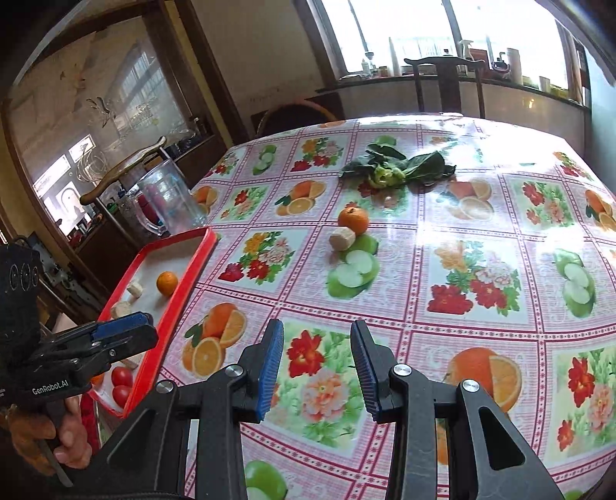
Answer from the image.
Is pixel x=206, y=401 farther from the camera than pixel x=385, y=428, or is it the other way around? pixel x=385, y=428
Does pixel x=285, y=420 lie beyond 0.3 m of the camera? Answer yes or no. no
Is pixel x=380, y=242 or pixel x=392, y=338 the nearer one? pixel x=392, y=338
How distant is pixel x=159, y=282 from pixel x=304, y=420, in metres? about 0.27 m
Please identify which of pixel x=159, y=282 and pixel x=304, y=420 is nearest the camera. pixel x=304, y=420
Calculate the distance from pixel x=206, y=401 to pixel x=385, y=428. (Unit: metres) about 0.13 m
